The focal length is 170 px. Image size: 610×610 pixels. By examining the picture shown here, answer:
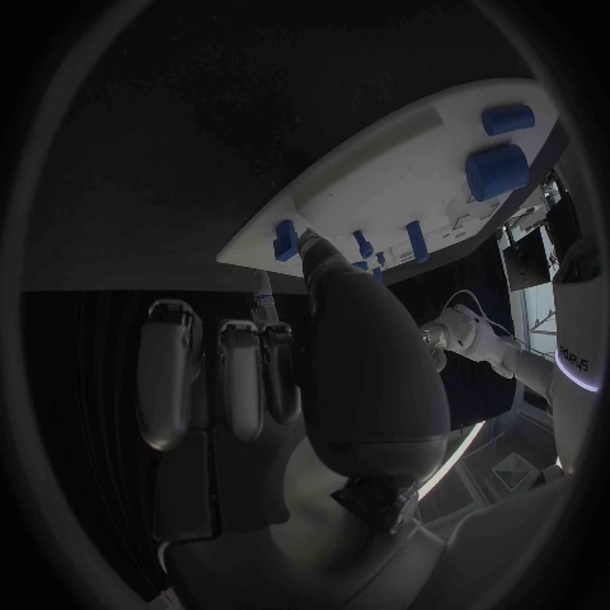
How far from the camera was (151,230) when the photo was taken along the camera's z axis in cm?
10.8

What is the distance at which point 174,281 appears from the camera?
203 millimetres

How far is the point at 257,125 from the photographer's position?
72 mm

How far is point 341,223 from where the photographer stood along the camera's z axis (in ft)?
0.474

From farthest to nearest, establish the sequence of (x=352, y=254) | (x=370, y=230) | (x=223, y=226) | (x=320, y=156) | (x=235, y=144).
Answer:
(x=352, y=254), (x=370, y=230), (x=223, y=226), (x=320, y=156), (x=235, y=144)

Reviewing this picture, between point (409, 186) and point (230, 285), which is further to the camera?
point (230, 285)

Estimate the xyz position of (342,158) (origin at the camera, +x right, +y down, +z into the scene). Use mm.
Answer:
(27, -76, 94)

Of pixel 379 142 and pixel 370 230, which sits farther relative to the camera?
pixel 370 230

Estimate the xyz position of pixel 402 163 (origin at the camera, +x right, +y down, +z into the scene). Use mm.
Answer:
(66, -73, 85)

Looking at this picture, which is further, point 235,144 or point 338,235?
point 338,235

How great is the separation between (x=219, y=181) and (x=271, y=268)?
151 millimetres

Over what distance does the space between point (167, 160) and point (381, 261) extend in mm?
314

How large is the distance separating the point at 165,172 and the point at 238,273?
176mm

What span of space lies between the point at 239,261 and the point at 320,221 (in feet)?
0.367

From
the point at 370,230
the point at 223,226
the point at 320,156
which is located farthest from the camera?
the point at 370,230

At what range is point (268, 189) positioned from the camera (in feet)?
0.391

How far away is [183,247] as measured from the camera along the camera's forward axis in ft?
0.482

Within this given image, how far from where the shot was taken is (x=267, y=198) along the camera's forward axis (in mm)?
127

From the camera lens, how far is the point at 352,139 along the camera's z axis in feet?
0.285

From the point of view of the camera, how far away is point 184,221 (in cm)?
11.8

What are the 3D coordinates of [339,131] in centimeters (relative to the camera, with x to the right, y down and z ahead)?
(2.4, -8.5, 8.3)

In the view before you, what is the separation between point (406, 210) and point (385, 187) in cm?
5.2

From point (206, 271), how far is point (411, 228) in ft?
0.852
